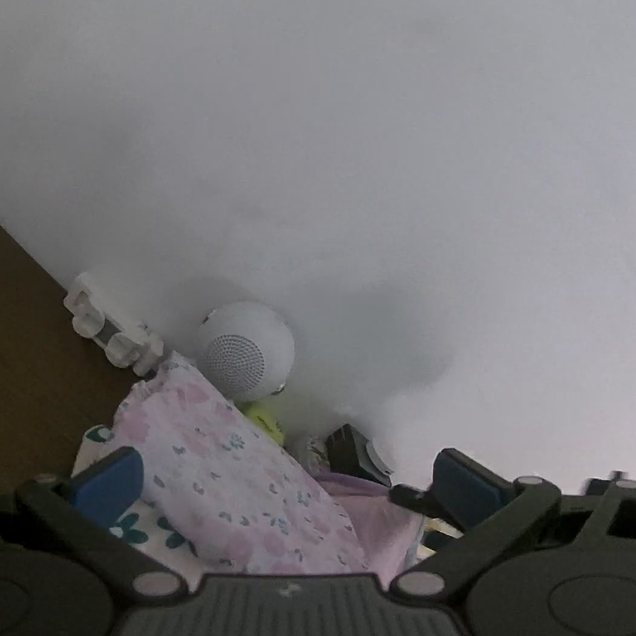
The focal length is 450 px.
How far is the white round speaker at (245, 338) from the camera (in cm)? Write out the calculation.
Physical size ≈ 7.8 cm
Opposite edges: (245, 302), (245, 401)
Apparent size = 401 − 302 = 99 px
Distance from the camera = focal length × physical size ÷ apparent size = 450 × 7.8 ÷ 99 = 35.5 cm
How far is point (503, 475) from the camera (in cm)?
49.6
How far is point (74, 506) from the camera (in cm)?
9.8
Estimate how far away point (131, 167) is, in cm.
35.5
